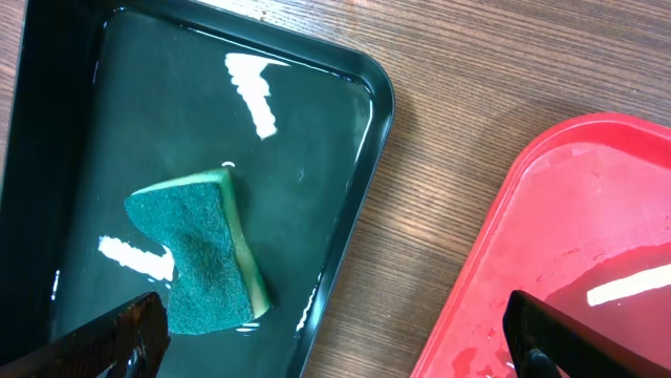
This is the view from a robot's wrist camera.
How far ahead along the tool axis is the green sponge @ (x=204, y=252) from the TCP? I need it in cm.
8.6 cm forward.
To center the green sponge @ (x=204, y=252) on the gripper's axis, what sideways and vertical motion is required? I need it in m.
It's 0.074 m left and 0.044 m down in the gripper's frame.
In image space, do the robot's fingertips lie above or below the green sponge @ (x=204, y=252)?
In the shot, the robot's fingertips are below the green sponge @ (x=204, y=252).
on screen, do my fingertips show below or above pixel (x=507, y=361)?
In the shot, the fingertips are above pixel (x=507, y=361).
